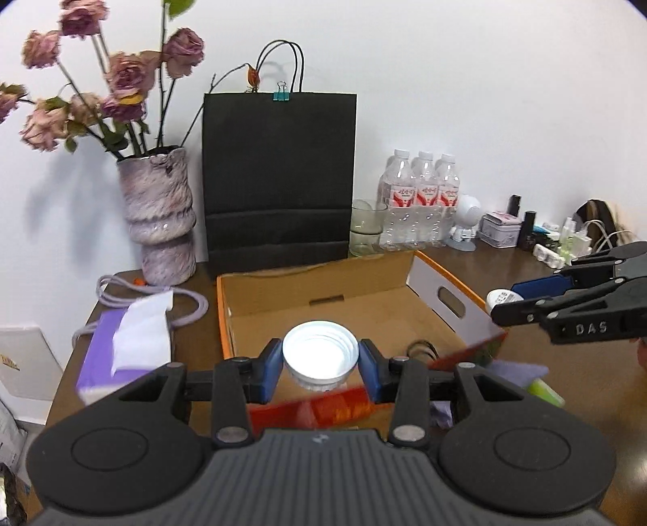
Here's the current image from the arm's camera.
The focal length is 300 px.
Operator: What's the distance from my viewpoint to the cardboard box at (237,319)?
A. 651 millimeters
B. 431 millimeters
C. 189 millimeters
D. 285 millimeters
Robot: B
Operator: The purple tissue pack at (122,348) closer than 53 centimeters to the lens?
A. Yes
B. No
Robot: A
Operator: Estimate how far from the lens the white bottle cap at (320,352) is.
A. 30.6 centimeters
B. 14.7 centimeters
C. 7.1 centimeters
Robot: B
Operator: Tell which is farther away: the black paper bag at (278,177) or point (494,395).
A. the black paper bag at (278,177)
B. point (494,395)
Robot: A
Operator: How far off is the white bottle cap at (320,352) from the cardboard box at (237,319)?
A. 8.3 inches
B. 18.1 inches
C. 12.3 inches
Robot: C
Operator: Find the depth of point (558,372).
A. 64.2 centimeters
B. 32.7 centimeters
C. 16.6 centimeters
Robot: B
